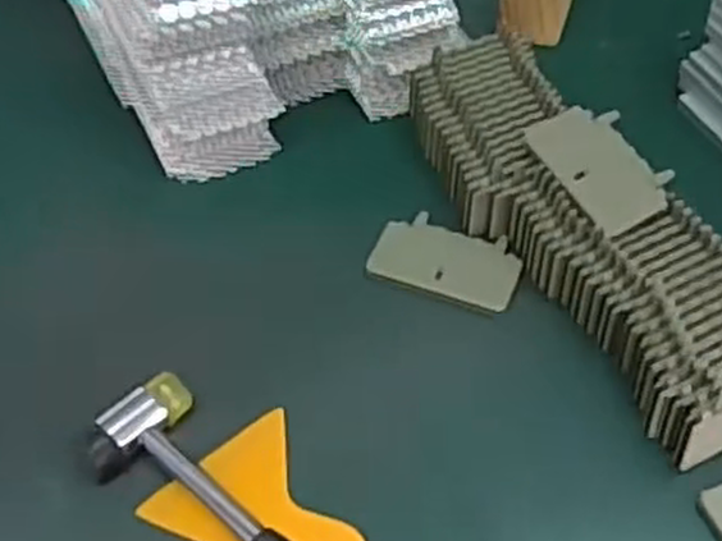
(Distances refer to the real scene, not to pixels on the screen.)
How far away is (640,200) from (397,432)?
0.187 m

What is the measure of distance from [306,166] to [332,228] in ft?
0.186

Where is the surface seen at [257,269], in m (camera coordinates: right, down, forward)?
(-0.060, -0.001, 0.599)

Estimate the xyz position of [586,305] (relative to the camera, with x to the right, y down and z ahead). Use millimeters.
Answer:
(125, 19, 541)

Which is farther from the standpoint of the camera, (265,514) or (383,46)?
(383,46)

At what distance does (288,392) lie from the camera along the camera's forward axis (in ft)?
1.791

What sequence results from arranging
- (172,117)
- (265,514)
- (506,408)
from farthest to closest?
1. (172,117)
2. (506,408)
3. (265,514)

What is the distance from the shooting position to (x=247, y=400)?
541mm

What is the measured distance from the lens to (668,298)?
0.511 meters

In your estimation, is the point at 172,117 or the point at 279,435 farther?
the point at 172,117

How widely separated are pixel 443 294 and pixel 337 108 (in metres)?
0.177

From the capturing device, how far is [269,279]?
0.594 metres

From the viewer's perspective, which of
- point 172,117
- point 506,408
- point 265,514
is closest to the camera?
point 265,514

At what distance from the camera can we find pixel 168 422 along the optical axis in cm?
52.3

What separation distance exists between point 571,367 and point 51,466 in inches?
10.83

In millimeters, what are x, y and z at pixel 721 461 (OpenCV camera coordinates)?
(188, 99, 506)

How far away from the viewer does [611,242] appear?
0.535m

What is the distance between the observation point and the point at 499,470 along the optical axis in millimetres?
514

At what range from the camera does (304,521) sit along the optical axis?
0.484m

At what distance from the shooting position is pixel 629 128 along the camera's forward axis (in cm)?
66.6

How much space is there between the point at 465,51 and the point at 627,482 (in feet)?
0.969

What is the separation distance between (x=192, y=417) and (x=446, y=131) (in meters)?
0.228

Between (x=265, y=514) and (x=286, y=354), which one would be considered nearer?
(x=265, y=514)
